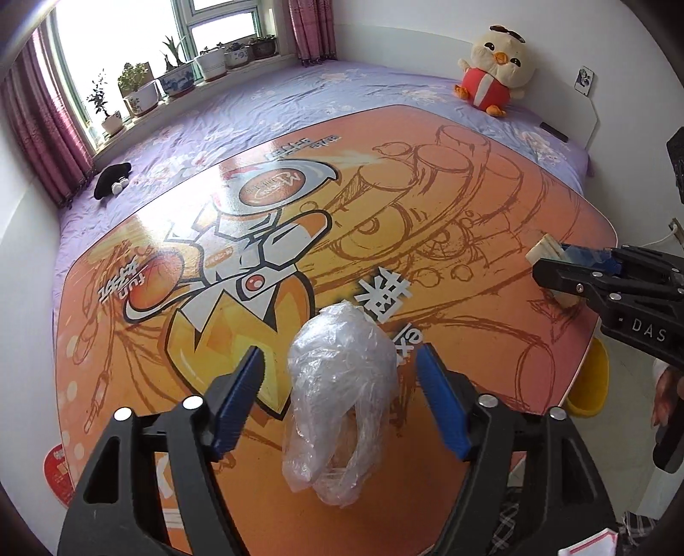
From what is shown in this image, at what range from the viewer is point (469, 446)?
0.186 feet

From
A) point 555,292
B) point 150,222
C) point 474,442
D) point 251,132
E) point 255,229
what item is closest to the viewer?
point 474,442

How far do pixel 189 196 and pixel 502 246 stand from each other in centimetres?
29.6

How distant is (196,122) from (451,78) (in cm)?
144.9

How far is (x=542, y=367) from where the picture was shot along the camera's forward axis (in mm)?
113

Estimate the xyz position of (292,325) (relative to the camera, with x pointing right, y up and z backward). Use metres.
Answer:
(-0.027, -0.024, -0.142)

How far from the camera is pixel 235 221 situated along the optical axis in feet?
0.66

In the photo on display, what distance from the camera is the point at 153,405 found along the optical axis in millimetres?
114

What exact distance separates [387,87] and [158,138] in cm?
126.0

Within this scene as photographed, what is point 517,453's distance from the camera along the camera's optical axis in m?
0.09

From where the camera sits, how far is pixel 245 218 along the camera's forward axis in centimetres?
20.1

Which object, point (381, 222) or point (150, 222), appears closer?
point (381, 222)

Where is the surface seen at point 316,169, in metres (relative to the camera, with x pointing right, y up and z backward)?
(-0.023, 0.108, -0.237)

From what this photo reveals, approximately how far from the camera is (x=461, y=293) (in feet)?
0.48

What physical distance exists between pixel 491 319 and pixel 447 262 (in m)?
0.05

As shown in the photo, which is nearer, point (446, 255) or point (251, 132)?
point (446, 255)

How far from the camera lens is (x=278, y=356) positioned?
5.19 inches

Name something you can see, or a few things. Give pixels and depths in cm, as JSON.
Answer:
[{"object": "orange printed tabletop", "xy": [428, 205], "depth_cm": 19.4}]
